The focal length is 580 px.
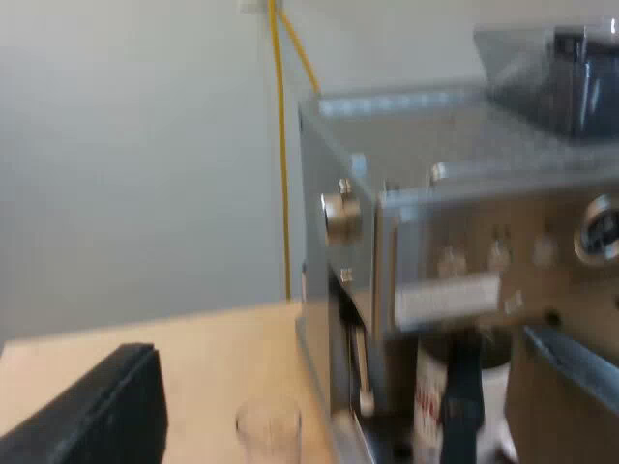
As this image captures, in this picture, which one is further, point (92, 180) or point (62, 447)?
point (92, 180)

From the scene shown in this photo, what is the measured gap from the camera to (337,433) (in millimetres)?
528

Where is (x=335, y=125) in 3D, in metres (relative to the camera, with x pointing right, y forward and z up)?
(0.014, 0.465, 0.097)

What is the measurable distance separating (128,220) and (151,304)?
22.3 cm

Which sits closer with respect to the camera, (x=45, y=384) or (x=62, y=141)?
(x=45, y=384)

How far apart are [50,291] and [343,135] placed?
1055mm

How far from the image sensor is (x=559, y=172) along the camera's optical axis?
13.90 inches

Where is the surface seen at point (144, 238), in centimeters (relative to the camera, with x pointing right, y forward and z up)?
(-37.6, 128.2, 1.9)

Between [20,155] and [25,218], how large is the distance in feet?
0.45

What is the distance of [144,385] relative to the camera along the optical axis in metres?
0.11

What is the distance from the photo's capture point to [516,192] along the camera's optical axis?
340mm

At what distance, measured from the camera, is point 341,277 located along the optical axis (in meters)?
0.43

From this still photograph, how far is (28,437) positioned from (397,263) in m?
0.28

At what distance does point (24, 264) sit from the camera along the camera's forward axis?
1245mm

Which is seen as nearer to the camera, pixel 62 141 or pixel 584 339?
pixel 584 339

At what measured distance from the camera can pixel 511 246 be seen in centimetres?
35.9

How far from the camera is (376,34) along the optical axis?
119.1cm

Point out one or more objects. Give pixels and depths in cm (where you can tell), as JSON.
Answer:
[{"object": "dark upright bar", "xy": [462, 396], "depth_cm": 35.9}, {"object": "measuring glass", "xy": [269, 430]}, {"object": "espresso machine", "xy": [455, 222], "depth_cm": 34.0}, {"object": "white mug", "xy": [495, 387], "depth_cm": 45.0}, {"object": "wooden table", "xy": [193, 338], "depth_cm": 74.2}]
